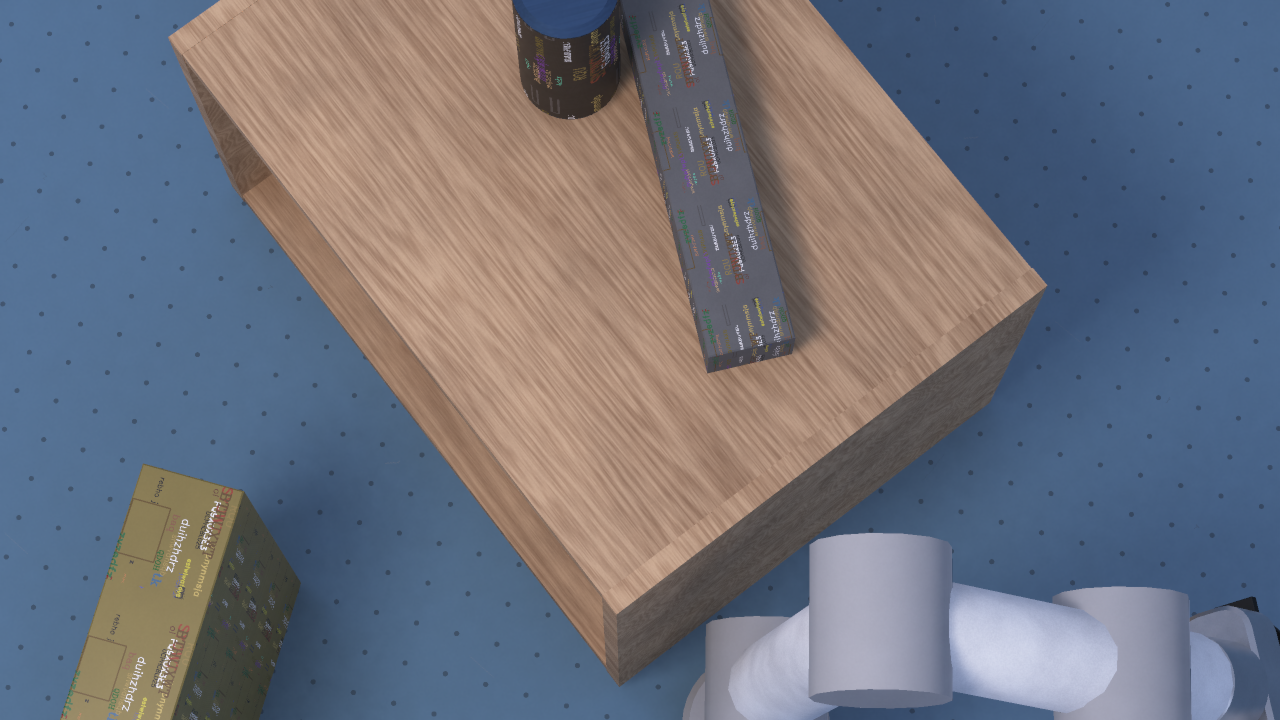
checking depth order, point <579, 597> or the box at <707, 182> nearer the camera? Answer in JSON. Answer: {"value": "box at <707, 182>"}
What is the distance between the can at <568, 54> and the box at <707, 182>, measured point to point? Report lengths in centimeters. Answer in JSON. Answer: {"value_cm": 11}
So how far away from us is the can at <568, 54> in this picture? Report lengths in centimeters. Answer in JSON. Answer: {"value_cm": 154}
